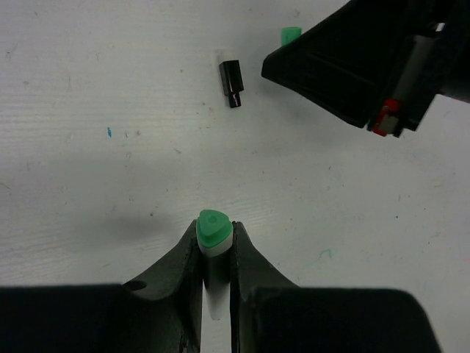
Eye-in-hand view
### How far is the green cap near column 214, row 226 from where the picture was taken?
Somewhere near 3.8 inches.

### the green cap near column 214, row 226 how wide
That'd be about 0.5 inches.

